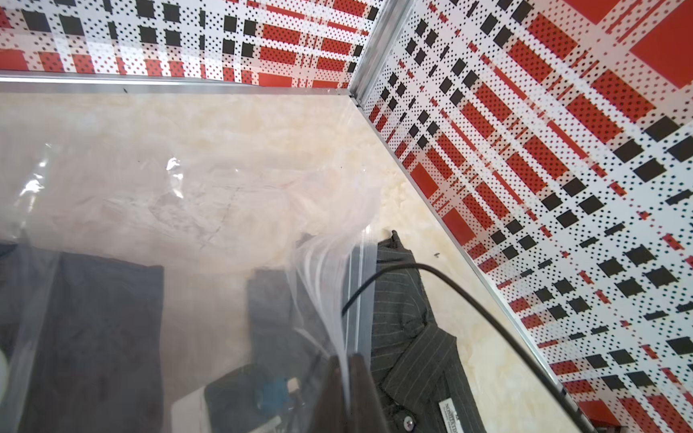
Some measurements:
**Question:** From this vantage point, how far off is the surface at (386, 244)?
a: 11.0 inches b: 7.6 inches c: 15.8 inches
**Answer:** c: 15.8 inches

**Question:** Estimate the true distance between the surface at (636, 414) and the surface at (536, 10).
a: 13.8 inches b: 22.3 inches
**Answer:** b: 22.3 inches

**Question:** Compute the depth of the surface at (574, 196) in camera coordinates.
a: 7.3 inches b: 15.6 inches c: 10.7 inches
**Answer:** b: 15.6 inches

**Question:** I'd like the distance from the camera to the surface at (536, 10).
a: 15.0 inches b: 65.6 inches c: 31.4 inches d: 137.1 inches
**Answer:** a: 15.0 inches

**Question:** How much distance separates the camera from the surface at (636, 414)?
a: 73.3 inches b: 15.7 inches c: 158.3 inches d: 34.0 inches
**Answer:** b: 15.7 inches

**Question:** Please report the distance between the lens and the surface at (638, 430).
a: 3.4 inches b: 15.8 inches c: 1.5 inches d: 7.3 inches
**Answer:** b: 15.8 inches

